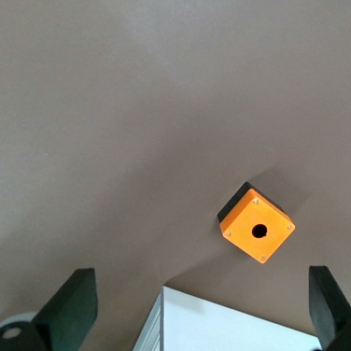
In the left-right direction, how far is the orange box at pixel x=257, y=226 from the fingers? Answer in m.
0.057 right
Looking at this photo, what's the depth of the orange box at pixel x=257, y=226? Answer in m. Leave out the unit.
0.503
